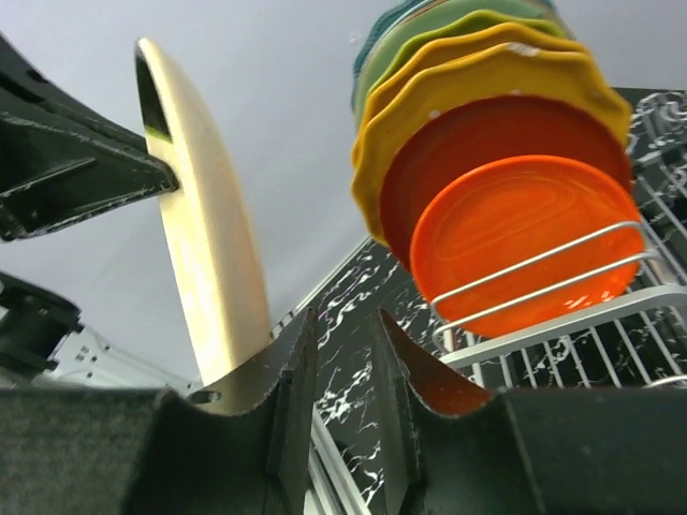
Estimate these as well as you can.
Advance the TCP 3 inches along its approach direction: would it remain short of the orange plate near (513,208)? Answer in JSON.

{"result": true}

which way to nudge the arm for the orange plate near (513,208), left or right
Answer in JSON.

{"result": "right"}

